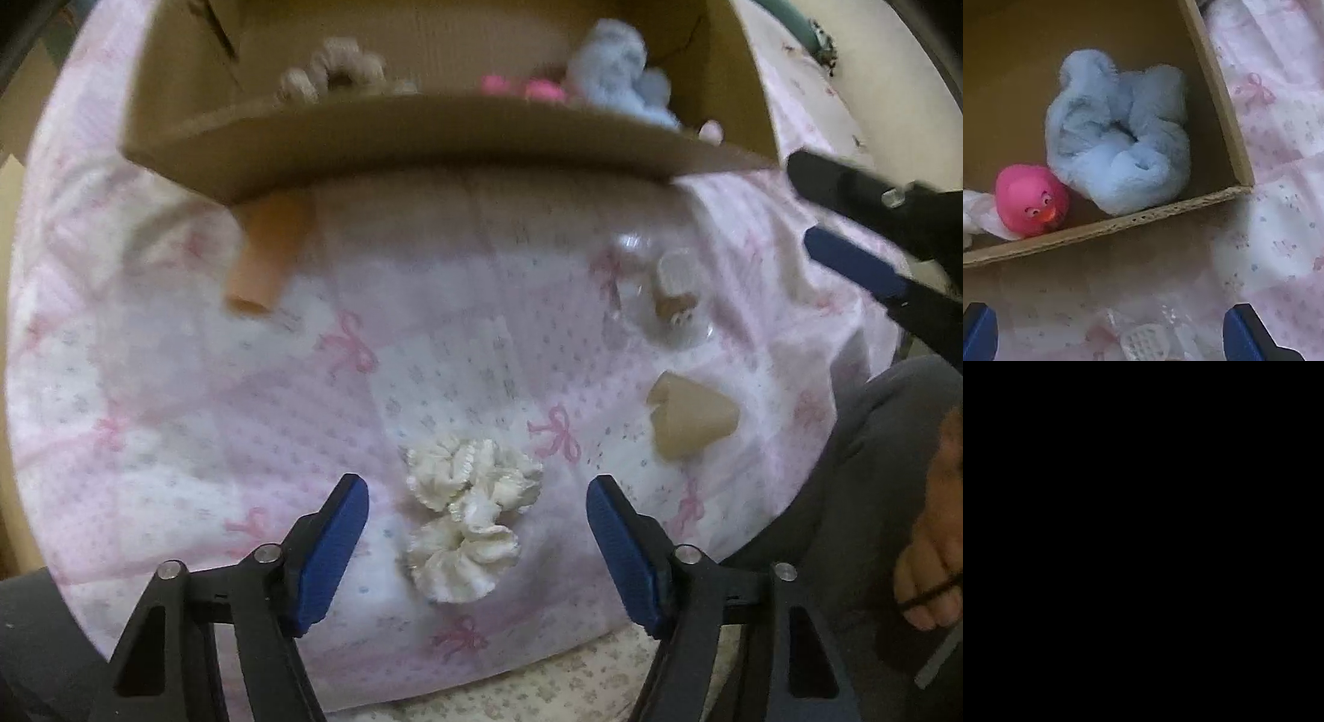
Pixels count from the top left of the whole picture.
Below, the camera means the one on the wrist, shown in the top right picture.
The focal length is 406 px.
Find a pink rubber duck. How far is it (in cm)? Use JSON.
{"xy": [1029, 203], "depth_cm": 22.1}
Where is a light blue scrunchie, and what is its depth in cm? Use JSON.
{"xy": [1120, 138], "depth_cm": 21.2}
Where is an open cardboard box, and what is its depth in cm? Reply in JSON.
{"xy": [1028, 3], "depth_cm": 26.6}
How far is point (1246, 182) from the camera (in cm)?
13.5
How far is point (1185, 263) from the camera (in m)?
0.20
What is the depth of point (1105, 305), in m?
0.21
